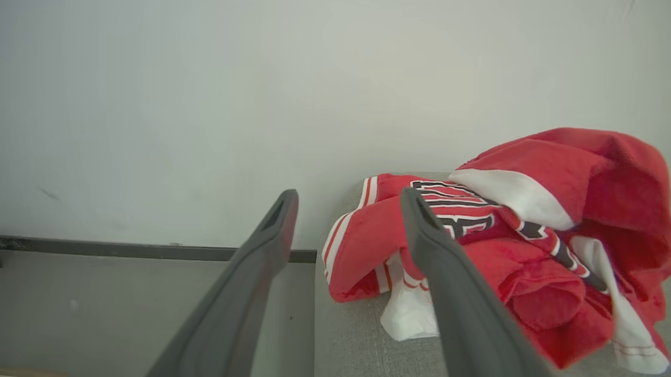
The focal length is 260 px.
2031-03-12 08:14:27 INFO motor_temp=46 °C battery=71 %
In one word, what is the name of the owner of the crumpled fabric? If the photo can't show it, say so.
Unknown
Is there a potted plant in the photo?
No, there isn't.
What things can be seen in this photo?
Two dark gripper fingers, a crumpled red, white and black cloth item, a grey surface under it, a pale wall and a grey floor.
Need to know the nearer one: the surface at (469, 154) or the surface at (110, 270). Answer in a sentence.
I'd say the surface at (469, 154).
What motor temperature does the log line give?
46 °C
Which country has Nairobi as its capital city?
Kenya
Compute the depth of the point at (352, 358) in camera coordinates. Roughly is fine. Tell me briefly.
22cm from the camera.
